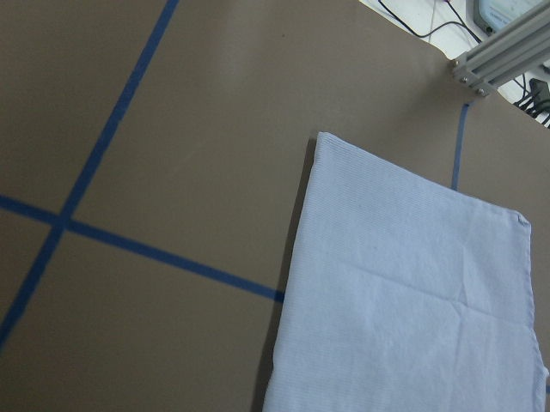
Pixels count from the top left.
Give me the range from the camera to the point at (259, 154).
Roughly 40.5 cm
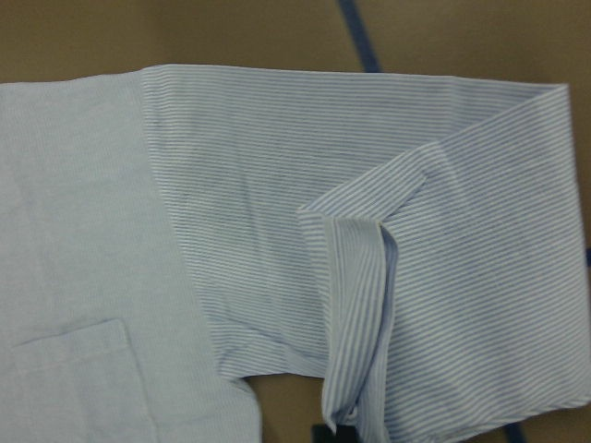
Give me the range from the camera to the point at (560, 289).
Roughly 23.2 cm
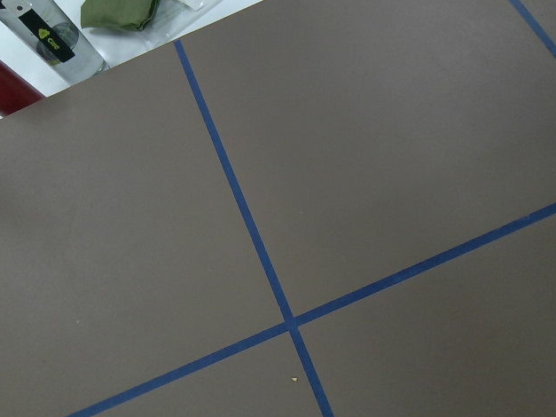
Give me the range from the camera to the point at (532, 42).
Roughly 47.7 cm
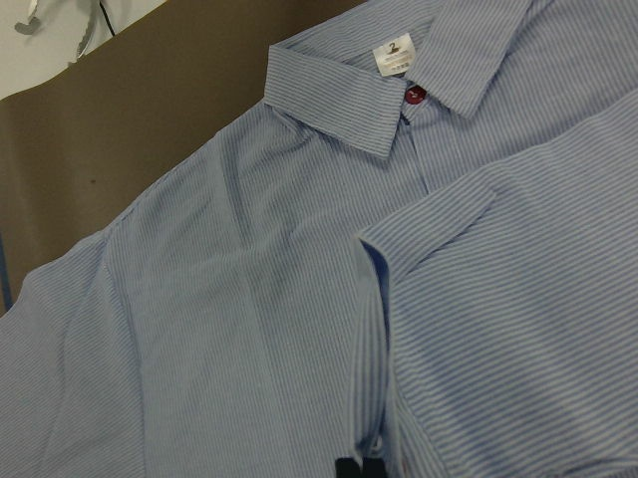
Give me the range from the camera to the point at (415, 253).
Roughly 24.7 cm
